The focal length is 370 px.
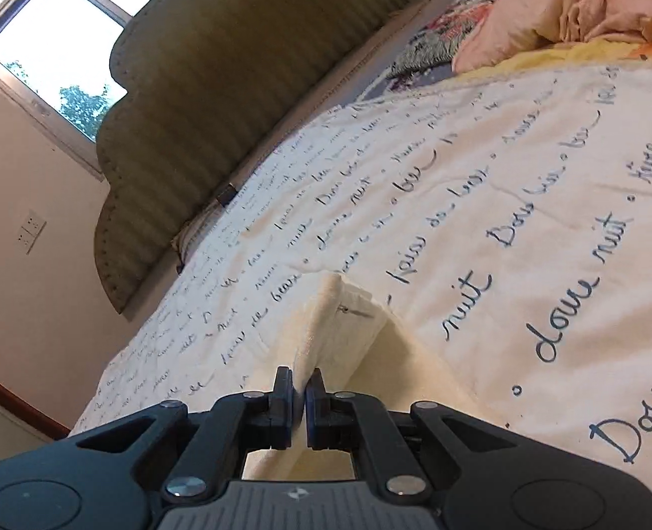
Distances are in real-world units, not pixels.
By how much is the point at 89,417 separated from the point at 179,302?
35.3 cm

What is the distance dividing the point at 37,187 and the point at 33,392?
98.8 cm

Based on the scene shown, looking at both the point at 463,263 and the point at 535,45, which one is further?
the point at 535,45

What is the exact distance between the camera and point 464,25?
638 mm

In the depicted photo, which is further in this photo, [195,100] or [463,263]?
[195,100]

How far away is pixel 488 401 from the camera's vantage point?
6.39 inches

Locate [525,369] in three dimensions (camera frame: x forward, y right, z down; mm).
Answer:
(156, 96, 48)

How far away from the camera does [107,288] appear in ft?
4.473

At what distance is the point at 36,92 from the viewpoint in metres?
1.127

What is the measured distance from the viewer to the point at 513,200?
0.230 m

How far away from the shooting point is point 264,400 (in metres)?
0.097

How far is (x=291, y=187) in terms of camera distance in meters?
0.541

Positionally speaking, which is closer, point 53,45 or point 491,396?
point 491,396

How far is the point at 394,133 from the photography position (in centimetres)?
43.4

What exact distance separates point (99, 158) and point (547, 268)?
1519mm

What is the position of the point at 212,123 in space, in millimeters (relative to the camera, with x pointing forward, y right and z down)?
(1376, -442, -569)

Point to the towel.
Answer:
[336, 323]

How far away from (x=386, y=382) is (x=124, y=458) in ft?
0.481
